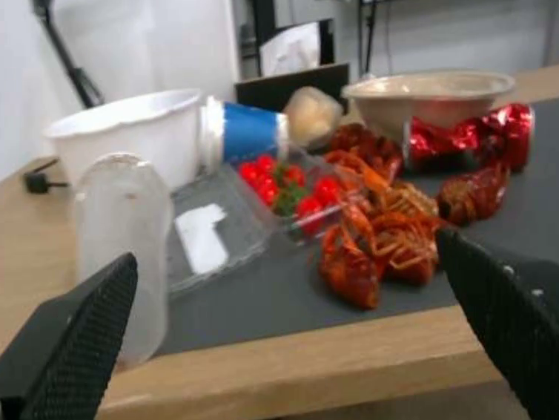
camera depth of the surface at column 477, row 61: 2952 millimeters
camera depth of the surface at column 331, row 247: 285 millimeters
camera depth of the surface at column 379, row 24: 2789 millimeters
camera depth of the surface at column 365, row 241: 301 millimeters
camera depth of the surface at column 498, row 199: 342 millimeters
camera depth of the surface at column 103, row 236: 264 millimeters
